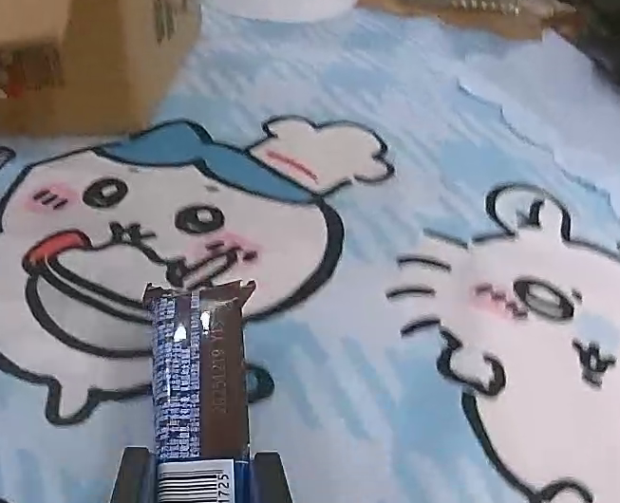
**Camera-to-point at (562, 380) range? Answer in cm.**
17.0cm

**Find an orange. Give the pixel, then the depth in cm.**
no orange in view

**Can you tell if the slim dark-blue foil-wrapped snack bar is more than 20cm away from the camera?**
nope

